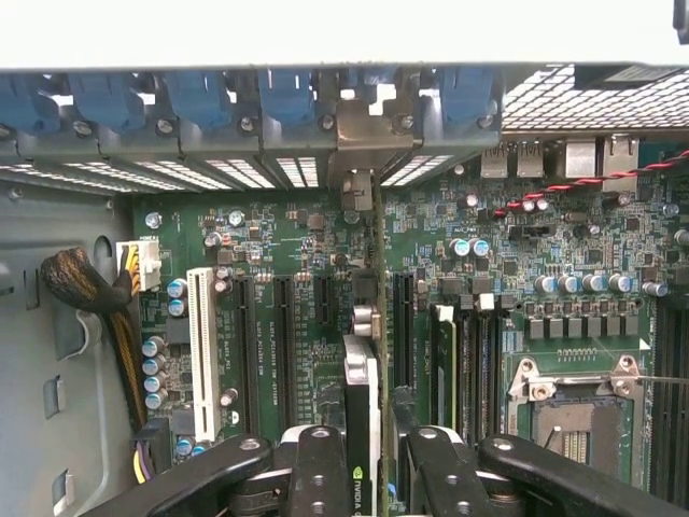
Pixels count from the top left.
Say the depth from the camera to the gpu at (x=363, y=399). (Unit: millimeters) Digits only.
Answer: 143
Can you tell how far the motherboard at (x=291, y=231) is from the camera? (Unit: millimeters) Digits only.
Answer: 218
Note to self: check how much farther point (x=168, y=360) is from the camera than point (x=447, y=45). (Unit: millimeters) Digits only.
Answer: 152
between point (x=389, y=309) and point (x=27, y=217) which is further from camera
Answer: point (x=389, y=309)
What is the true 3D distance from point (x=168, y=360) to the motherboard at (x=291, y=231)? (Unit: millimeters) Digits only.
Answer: 93
